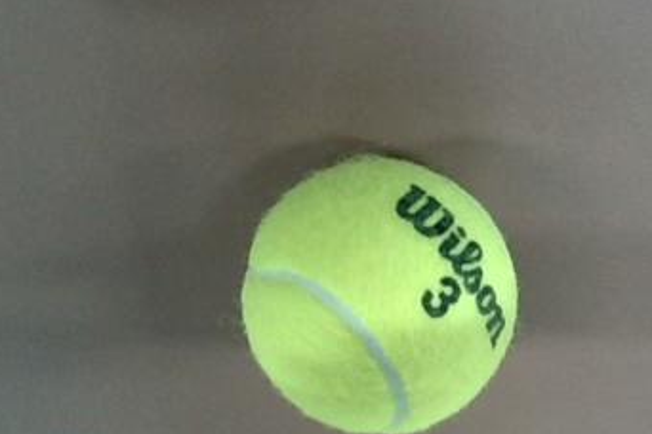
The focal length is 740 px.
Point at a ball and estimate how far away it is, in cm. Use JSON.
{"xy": [378, 295], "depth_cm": 15.9}
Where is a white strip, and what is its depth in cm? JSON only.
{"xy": [305, 282], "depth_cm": 16.2}
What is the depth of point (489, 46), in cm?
19.3
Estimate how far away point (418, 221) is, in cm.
16.6
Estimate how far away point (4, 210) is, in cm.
21.4
